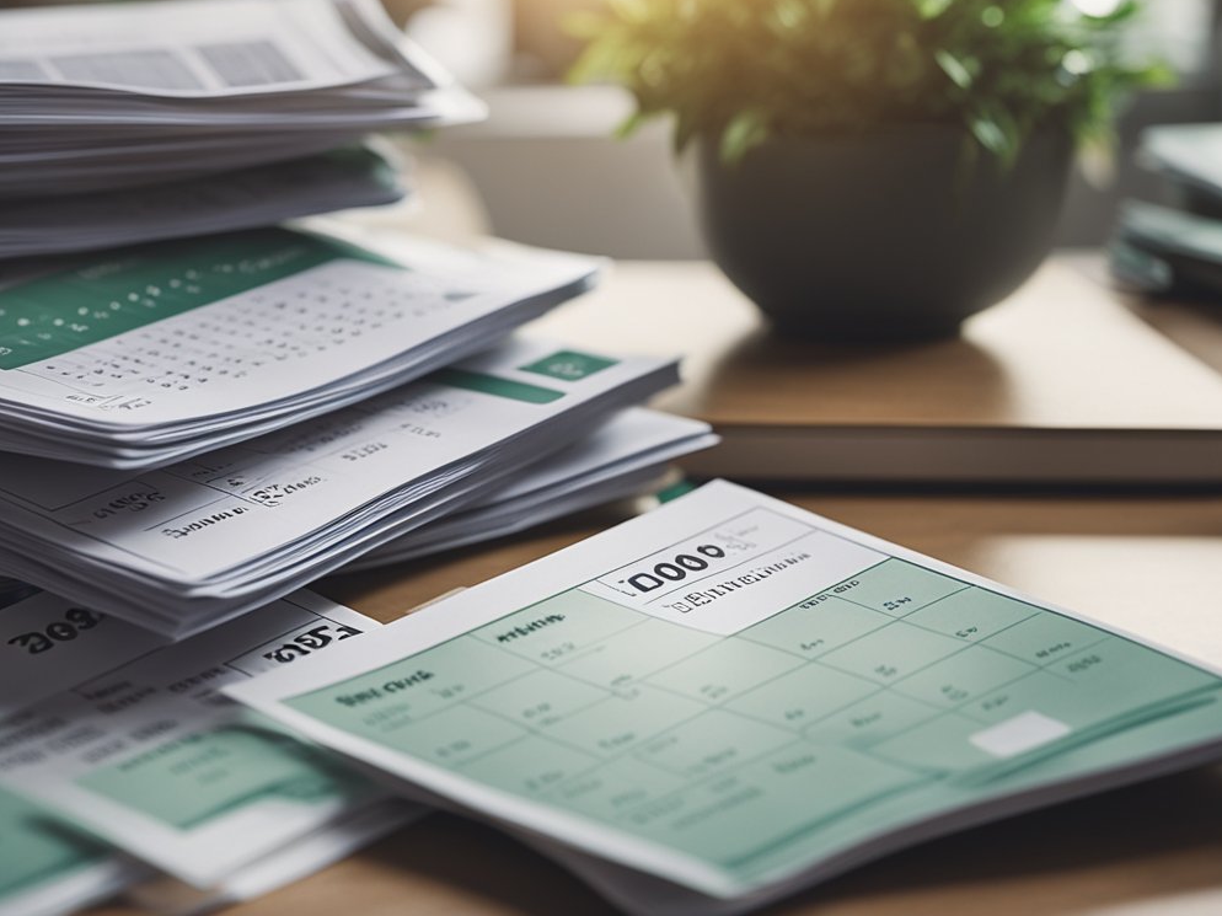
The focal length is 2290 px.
Measured from the camera, the farther of the gray ceramic pot and the document page at [175, 321] is the gray ceramic pot.
The stack of paper at [491, 517] lies at roughly 61.7 cm from the camera.
Measured end to end, the gray ceramic pot is approximately 11.3 cm.
